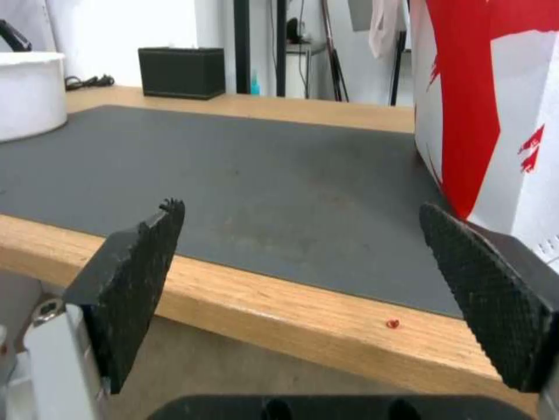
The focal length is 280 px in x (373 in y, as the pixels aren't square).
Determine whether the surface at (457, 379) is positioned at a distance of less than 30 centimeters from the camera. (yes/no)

Yes

